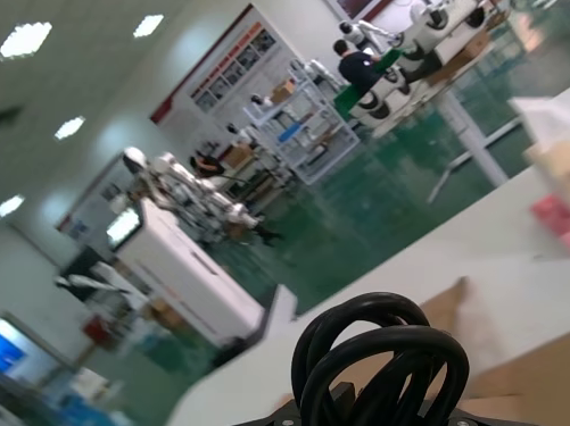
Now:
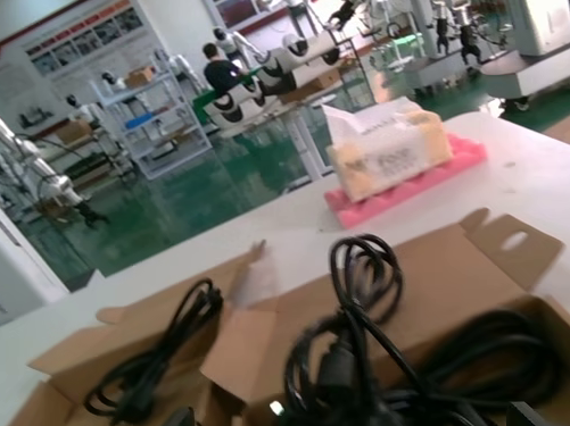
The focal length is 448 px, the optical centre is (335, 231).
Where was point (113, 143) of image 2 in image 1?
[271, 158]
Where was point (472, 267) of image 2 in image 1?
out of view
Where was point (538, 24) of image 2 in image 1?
out of view
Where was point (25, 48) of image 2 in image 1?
[189, 93]
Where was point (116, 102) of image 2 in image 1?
[267, 120]
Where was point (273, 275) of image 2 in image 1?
[488, 326]
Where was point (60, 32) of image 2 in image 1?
[212, 70]
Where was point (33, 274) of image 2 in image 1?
[231, 297]
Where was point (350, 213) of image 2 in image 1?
out of view
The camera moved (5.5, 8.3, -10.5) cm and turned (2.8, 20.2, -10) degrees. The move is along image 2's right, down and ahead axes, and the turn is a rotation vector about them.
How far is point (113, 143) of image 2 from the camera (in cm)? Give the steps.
In image 1: (271, 158)
Lens distortion: small
With the camera's turn undone = (271, 158) rotated by (-2.8, -20.2, 10) degrees = (110, 147)
Parallax in y = 147 - 143 = 4 px, too small to triangulate
Estimated depth ~ 620.8 cm
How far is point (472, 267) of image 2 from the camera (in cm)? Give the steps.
In image 1: out of view, so can't triangulate
Estimated depth ~ 40.4 cm
